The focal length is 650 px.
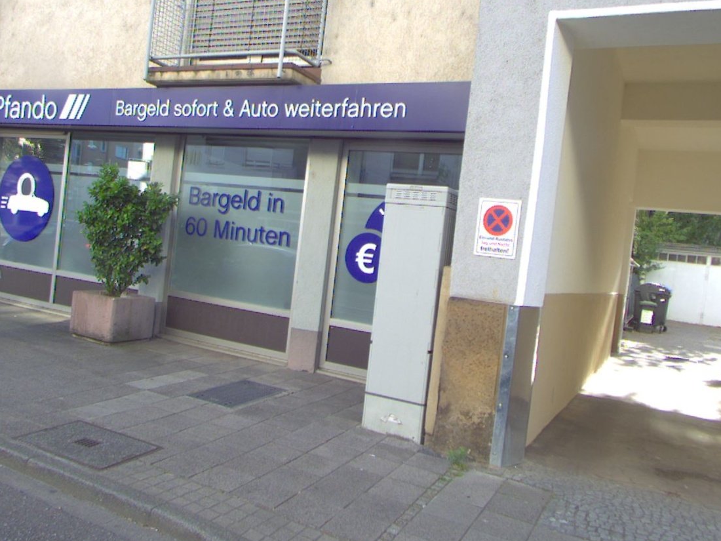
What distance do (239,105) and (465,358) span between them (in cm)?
370

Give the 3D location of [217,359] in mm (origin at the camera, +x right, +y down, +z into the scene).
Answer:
(-1584, 950, 7083)

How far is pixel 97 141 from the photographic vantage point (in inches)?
388

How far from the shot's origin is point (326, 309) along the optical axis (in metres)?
6.90

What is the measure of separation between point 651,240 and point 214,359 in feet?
79.6

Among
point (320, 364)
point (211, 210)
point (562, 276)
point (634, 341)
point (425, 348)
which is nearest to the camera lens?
point (425, 348)

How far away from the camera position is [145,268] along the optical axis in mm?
7646

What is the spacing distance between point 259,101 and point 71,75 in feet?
11.7

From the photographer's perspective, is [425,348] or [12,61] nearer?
[425,348]

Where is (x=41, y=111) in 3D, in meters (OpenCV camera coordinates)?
(-4.13, -1.98, 8.15)

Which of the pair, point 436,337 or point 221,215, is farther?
point 221,215

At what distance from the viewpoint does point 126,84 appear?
8.18 meters

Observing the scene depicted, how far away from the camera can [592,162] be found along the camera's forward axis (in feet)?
22.9

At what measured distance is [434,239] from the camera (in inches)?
193

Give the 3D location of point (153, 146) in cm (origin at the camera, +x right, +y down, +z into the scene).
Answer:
(-317, -182, 973)

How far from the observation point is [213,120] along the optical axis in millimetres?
6965

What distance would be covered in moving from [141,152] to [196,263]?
11.6 ft

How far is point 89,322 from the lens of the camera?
7.12 m

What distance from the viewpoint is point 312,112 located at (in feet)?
21.1

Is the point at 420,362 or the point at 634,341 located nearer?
the point at 420,362

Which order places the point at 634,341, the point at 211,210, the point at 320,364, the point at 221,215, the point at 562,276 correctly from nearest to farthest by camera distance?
the point at 562,276
the point at 320,364
the point at 221,215
the point at 211,210
the point at 634,341

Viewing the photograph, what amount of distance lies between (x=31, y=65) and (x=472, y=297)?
7.58 m

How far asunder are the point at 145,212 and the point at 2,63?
4047 millimetres
